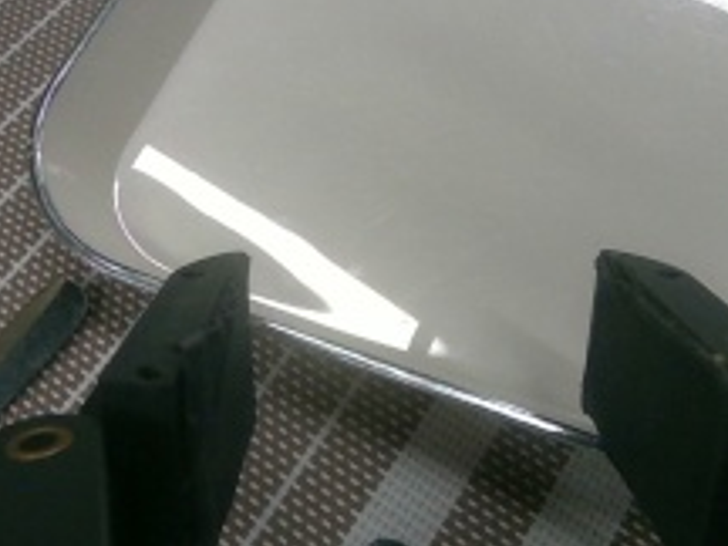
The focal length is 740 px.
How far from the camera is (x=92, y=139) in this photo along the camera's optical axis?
14.2 cm

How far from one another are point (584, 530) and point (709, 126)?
0.266 feet

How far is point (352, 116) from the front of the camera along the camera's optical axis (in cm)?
14.4

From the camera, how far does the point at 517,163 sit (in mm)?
140

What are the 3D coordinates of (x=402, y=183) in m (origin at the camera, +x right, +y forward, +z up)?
(0.007, 0.138, 0.017)

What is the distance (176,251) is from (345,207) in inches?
1.25

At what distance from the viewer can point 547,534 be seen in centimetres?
11.3

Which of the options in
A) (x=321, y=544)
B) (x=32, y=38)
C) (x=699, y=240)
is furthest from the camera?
(x=32, y=38)

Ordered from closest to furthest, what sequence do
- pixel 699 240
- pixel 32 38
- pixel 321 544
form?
pixel 321 544 → pixel 699 240 → pixel 32 38

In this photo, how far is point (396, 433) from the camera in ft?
0.391

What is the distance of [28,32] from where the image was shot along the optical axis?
0.155 metres

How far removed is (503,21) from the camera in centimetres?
15.4

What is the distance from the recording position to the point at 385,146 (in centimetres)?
14.1

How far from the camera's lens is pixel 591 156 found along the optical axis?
0.140m

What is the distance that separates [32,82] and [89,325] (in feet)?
0.188

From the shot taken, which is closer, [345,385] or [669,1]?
[345,385]

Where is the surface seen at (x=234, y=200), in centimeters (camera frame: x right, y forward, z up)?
(-2.4, 13.7, 1.4)

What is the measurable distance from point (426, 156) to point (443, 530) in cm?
6.7

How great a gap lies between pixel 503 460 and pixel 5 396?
0.083 metres

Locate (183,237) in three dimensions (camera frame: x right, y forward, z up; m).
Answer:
(-0.033, 0.134, 0.007)

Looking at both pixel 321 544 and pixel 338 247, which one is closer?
pixel 321 544

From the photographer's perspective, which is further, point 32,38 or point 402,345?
point 32,38
